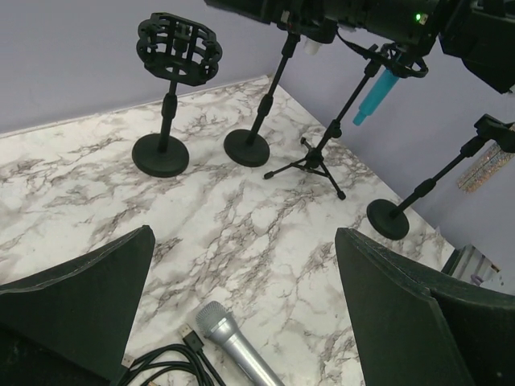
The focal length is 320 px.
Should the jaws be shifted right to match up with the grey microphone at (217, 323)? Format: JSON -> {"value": false}
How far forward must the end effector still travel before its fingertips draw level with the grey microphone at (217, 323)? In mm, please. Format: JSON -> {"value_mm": 63}
